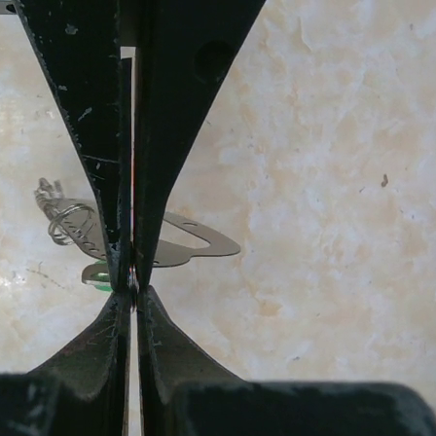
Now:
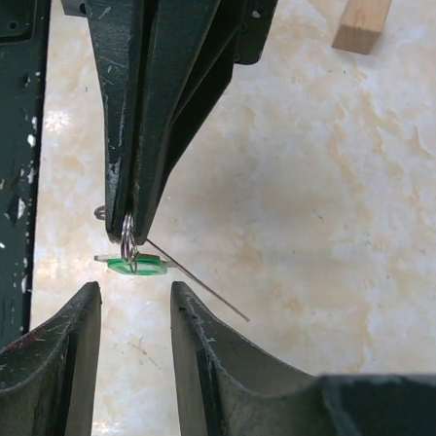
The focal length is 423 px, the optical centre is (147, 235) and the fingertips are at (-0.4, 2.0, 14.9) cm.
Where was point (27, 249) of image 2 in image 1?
out of view
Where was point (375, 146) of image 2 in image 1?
[261, 41]
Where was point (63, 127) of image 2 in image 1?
out of view
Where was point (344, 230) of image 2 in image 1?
[230, 134]
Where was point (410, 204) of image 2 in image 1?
[289, 104]
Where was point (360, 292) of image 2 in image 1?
[243, 193]
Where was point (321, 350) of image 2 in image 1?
[209, 249]
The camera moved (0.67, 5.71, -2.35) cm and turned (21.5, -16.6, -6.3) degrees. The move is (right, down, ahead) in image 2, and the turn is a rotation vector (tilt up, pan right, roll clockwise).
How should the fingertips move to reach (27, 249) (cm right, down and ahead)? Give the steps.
Match in image 1: out of view, so can't triangulate
Depth: about 35.5 cm
Right of the camera = (x - centre x) * depth / focal length = (27 - 147) * 35.5 / 423 = -10.1 cm
Down from the camera = (y - centre y) * depth / focal length = (249 - 235) * 35.5 / 423 = 1.2 cm
Offset = (right, down, depth) - fingertips = (-10.1, 1.2, 35.5) - (-0.4, 2.0, 14.9) = (-9.7, -0.8, 20.6) cm
Between the fingers? no
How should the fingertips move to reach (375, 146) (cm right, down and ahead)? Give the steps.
Match in image 1: (261, 41)
Lens distortion: small
Corrected for the turn = (261, 41) rotated by (-21.5, 16.6, 6.3) degrees = (404, 220)
Shift in y = 220 - 146 = 74 px
Pixels from centre = 220 - 235 = -15 px
Depth = (focal length * move down - pixels from centre * move ahead) / shift = (423 * 5.71 - (-15) * (-2.35)) / 74 = (2415.33 - 35.25) / 74 = 2380.08 / 74 = 32.2 cm
Right of the camera: about 17.6 cm
Down from the camera: about -6.9 cm
Offset = (right, down, depth) - fingertips = (17.6, -6.9, 32.2) - (-0.4, 2.0, 14.9) = (18.0, -8.9, 17.3) cm
Between the fingers? no
